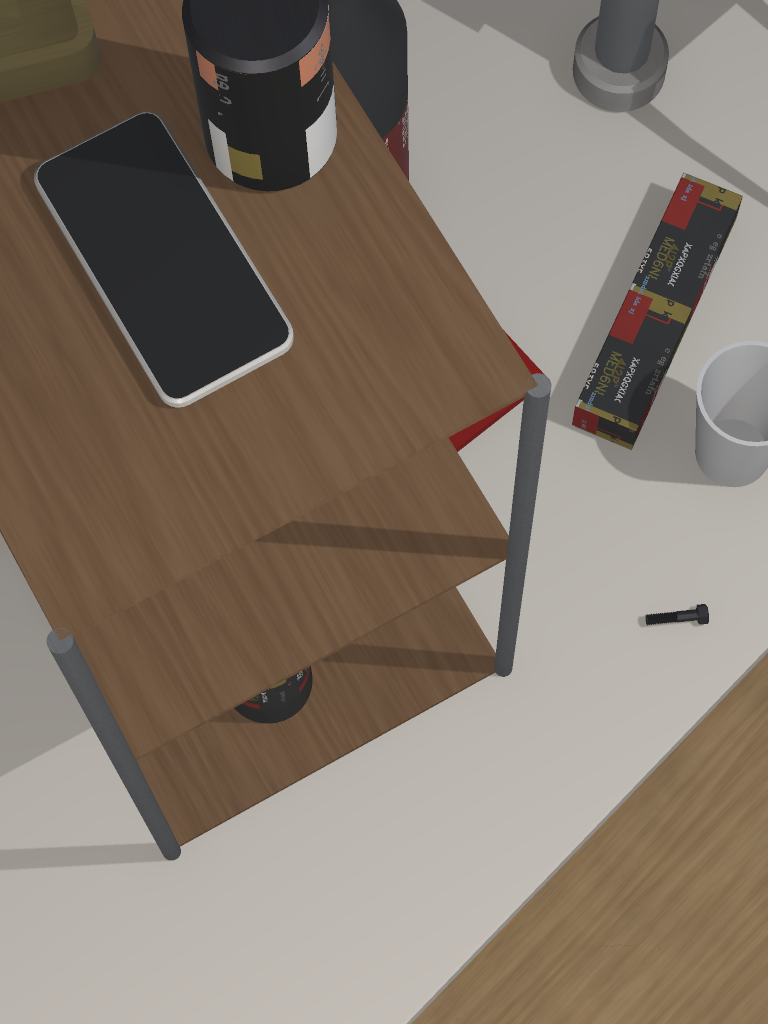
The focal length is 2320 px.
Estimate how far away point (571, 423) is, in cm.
164.6
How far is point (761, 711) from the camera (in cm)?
254.5
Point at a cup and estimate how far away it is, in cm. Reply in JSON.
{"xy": [734, 413], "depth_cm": 163.2}
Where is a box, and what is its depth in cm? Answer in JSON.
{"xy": [656, 311], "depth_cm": 163.1}
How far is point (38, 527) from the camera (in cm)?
108.9
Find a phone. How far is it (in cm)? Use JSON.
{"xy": [163, 259], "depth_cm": 112.5}
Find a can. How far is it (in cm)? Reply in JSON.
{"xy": [263, 87], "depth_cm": 104.5}
